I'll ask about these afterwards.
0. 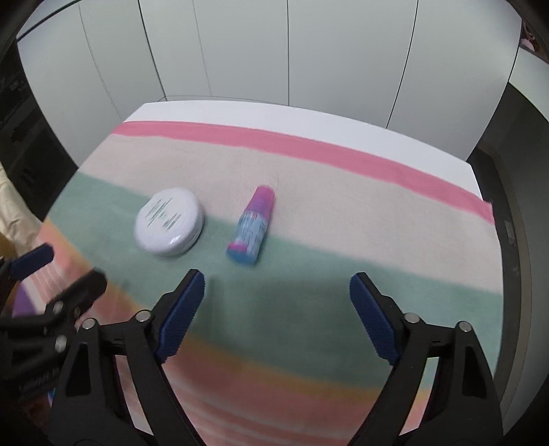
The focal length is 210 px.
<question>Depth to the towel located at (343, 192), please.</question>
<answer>0.166 metres.</answer>
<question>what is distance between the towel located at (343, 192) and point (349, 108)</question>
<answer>0.822 metres.</answer>
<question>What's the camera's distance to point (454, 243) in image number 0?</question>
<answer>0.134 metres.</answer>
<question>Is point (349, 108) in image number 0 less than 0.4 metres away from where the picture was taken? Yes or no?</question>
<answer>No.</answer>
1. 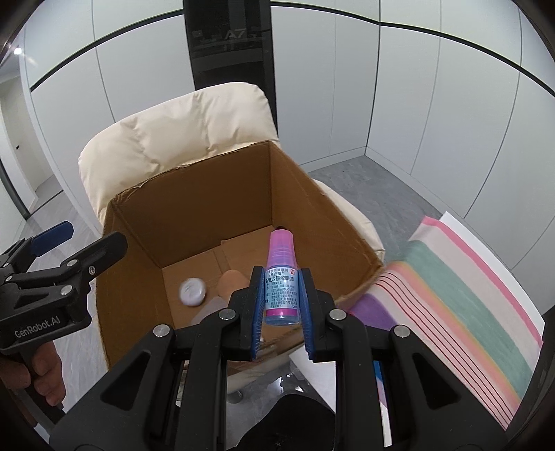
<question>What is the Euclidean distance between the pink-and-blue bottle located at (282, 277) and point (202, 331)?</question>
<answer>0.056 metres.</answer>
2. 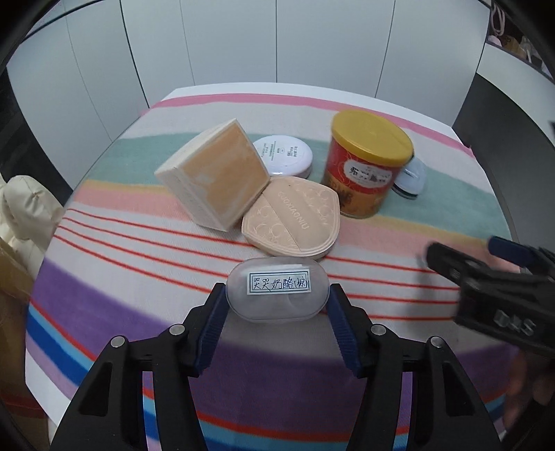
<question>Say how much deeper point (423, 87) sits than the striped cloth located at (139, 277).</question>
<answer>0.479 metres.</answer>
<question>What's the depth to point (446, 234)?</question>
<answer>0.146 metres.</answer>
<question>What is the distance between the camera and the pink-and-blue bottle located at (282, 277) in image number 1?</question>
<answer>0.111 metres.</answer>
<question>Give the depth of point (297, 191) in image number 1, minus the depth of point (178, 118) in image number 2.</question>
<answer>0.087 metres.</answer>
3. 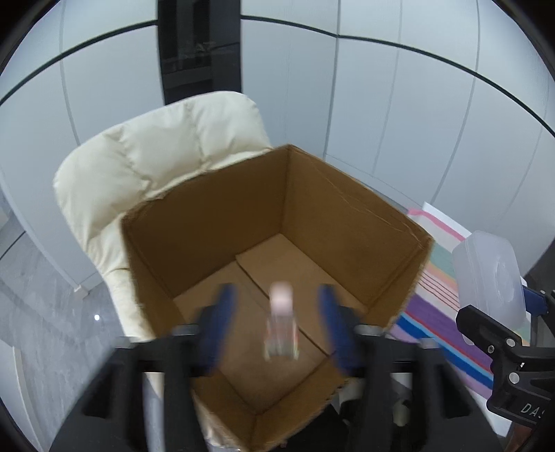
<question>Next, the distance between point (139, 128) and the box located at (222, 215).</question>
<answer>0.275 metres.</answer>
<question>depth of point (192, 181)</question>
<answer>0.262 metres.</answer>
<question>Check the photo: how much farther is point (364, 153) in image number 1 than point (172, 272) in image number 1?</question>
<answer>1.107 metres.</answer>
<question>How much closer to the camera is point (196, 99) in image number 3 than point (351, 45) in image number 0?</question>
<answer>0.150 metres.</answer>
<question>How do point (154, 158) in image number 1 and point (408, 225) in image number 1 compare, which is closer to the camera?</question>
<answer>Point (154, 158) in image number 1.</answer>
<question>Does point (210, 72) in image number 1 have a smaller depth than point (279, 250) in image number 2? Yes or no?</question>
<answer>No.</answer>
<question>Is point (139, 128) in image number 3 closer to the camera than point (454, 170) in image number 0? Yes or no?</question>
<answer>No.</answer>
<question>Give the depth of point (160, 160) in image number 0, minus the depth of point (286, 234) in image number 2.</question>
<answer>0.070 metres.</answer>
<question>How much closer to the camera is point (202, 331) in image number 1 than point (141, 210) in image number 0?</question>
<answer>0.082 metres.</answer>
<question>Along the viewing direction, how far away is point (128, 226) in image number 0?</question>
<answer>0.156 metres.</answer>
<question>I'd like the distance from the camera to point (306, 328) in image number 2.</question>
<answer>0.116 metres.</answer>
